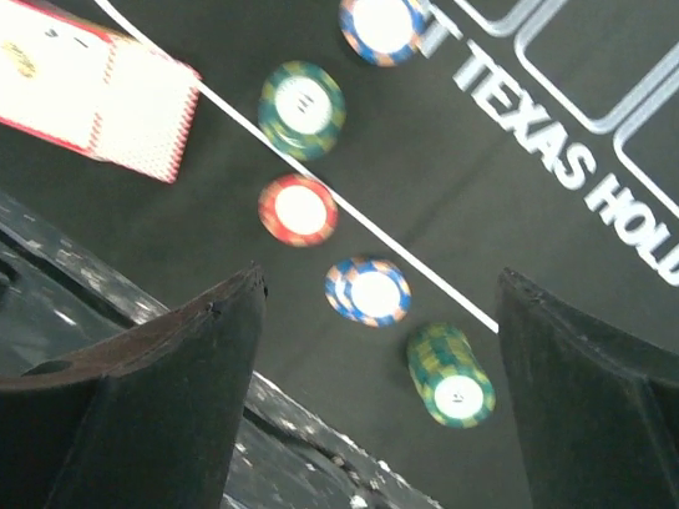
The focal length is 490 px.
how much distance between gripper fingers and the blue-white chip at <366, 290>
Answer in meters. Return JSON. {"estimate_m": 0.146}
